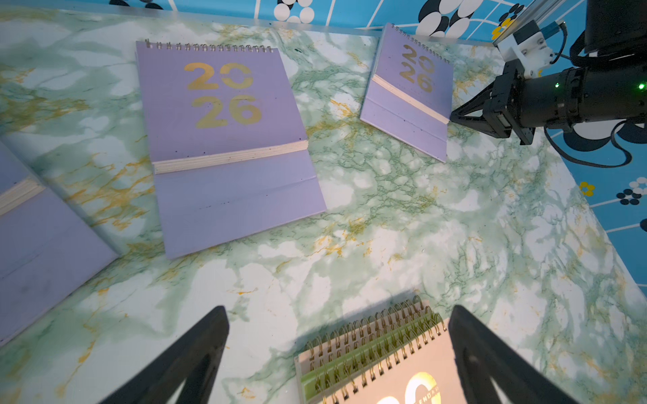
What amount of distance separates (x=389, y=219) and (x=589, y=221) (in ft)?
1.507

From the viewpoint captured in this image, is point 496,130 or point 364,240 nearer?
point 364,240

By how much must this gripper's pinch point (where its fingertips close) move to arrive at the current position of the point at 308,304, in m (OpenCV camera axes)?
(-0.025, 0.055, 0.128)

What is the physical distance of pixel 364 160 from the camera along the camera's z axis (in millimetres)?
304

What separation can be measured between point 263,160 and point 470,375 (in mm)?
230

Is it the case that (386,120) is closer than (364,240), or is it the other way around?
(364,240)

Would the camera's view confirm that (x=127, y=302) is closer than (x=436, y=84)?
Yes

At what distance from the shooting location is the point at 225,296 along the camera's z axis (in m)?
0.202

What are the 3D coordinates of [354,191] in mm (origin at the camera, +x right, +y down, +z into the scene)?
(26, 2, 283)

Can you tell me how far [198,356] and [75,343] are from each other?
169 millimetres

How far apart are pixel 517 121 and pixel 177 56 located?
0.402m

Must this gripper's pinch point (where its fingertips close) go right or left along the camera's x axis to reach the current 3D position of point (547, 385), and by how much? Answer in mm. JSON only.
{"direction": "right", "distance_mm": 55}

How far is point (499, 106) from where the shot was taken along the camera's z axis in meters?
0.274

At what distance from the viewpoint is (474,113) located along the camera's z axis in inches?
15.26

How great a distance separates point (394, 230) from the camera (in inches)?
11.19

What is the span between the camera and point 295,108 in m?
0.271

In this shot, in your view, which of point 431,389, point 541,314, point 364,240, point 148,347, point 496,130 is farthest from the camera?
point 541,314

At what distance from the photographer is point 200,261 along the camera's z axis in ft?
0.668

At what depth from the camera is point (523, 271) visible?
33.7 centimetres

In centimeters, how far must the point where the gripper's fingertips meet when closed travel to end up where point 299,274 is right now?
14.1

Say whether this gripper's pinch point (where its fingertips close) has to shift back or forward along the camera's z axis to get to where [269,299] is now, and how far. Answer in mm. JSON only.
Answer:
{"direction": "forward", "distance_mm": 117}

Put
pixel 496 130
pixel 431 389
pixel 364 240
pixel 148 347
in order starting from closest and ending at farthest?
pixel 148 347
pixel 431 389
pixel 364 240
pixel 496 130

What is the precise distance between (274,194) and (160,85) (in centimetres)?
15.2

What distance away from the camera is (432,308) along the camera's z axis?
268mm

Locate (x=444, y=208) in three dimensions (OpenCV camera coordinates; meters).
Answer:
(0.159, 0.025, 0.326)

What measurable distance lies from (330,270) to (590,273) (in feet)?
1.552

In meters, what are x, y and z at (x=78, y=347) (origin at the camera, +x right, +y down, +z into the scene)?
(-0.183, 0.106, 0.162)
